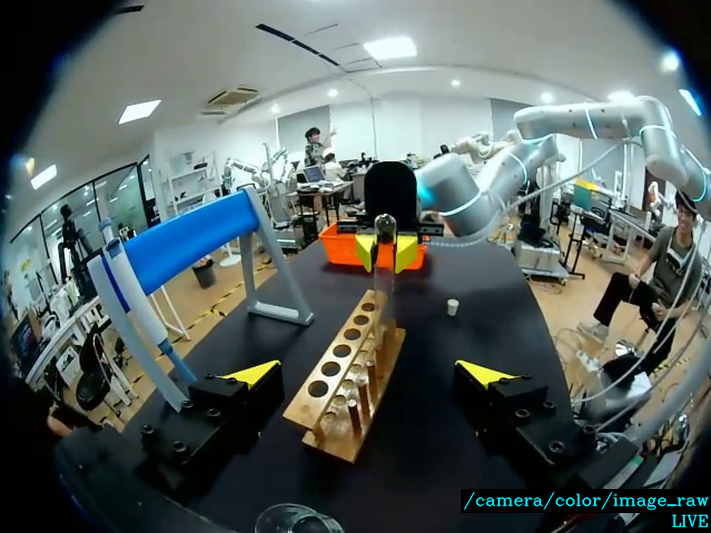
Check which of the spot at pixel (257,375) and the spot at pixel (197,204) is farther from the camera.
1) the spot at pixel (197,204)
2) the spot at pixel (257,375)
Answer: 1
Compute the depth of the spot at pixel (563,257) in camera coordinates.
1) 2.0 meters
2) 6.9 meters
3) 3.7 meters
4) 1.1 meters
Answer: 1
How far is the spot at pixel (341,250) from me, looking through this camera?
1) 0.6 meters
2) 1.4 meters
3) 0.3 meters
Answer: 1
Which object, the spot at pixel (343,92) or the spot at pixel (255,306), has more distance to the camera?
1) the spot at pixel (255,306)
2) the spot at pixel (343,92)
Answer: 2
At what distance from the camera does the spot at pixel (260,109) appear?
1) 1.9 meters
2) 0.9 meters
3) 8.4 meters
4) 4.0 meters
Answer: 4
